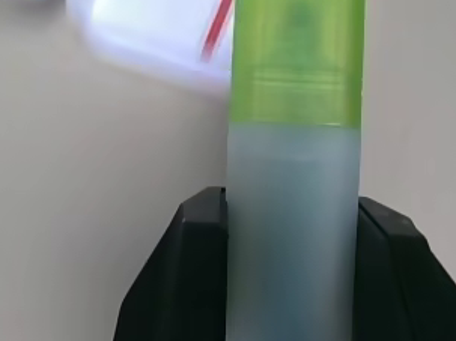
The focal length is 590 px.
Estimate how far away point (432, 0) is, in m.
0.188
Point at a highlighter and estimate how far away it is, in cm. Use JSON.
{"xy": [297, 206], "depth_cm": 10.7}
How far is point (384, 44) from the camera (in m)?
0.186
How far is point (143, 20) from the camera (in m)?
0.189
